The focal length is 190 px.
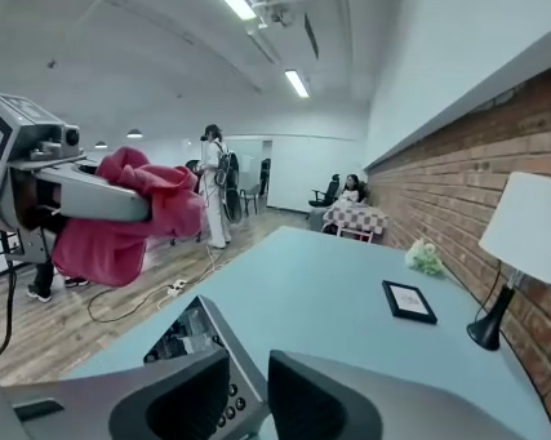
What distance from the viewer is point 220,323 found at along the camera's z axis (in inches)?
7.27

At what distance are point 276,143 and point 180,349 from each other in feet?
17.038

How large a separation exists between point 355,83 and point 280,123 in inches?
78.55

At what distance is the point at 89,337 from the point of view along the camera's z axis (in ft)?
2.680

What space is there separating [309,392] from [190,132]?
6.225 meters

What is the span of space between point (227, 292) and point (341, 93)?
4.993 meters

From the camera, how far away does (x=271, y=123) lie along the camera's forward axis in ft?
15.809

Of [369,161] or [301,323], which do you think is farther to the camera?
[369,161]

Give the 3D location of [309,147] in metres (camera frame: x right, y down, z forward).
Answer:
(0.821, -1.756, 4.676)

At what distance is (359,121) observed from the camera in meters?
4.159

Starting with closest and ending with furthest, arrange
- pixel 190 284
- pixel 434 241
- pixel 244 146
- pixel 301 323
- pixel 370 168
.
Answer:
1. pixel 301 323
2. pixel 434 241
3. pixel 190 284
4. pixel 370 168
5. pixel 244 146

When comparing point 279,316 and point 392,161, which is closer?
point 279,316

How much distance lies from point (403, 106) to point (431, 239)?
1061mm

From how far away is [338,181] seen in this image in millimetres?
4419

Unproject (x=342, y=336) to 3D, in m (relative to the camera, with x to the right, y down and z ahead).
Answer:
(0.127, 0.206, 0.307)

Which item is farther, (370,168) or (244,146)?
(244,146)

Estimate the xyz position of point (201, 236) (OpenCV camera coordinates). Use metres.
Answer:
(-1.139, 0.244, 2.866)

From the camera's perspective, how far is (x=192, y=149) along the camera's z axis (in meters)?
5.321

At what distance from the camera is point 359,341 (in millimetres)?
296

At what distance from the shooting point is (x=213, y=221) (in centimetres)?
241.7

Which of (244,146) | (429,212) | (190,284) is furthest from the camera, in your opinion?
(244,146)

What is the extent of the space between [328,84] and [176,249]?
14.000ft

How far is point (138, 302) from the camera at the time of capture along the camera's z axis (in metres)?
1.265
